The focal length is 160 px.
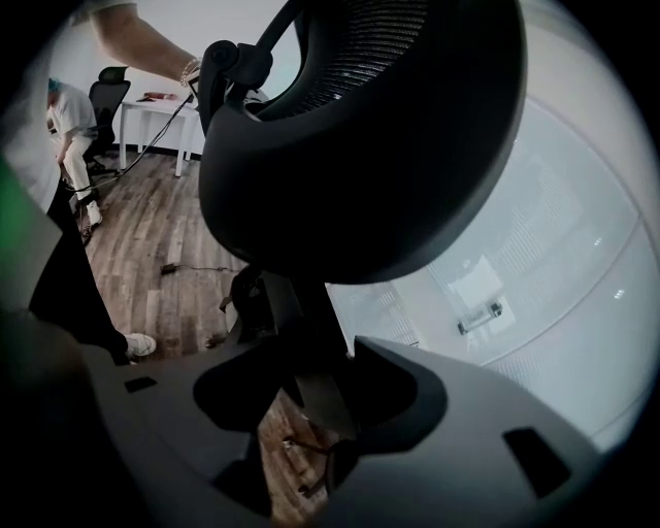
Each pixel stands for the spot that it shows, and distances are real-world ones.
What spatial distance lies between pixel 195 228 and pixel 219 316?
0.831m

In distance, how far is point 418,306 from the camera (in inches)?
31.66

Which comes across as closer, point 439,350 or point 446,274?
point 439,350

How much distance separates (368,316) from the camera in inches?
36.16

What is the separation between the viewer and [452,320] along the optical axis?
71.1 centimetres

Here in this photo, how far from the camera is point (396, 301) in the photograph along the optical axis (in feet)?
2.701

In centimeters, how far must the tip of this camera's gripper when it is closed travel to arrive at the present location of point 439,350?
90.0

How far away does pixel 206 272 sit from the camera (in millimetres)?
1004

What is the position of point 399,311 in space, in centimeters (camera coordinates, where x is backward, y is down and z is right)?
(-80.2, 27.3, 40.5)

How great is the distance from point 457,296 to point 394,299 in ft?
1.285

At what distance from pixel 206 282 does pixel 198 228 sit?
0.556m

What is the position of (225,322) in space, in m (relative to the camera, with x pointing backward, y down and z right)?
(-0.901, 0.397, -0.678)

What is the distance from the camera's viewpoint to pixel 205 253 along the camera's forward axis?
1082mm

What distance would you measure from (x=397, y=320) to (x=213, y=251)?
144.5 cm

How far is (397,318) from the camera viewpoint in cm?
80.3

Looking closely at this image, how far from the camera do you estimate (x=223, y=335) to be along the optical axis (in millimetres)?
841

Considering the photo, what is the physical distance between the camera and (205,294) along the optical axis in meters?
0.917

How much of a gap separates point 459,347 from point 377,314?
1.688 ft

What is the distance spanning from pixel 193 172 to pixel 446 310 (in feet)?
9.340

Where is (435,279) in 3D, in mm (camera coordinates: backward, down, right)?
(-853, 106, 676)

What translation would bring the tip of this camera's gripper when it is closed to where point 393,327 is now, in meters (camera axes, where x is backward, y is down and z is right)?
(-0.699, 0.311, 0.383)
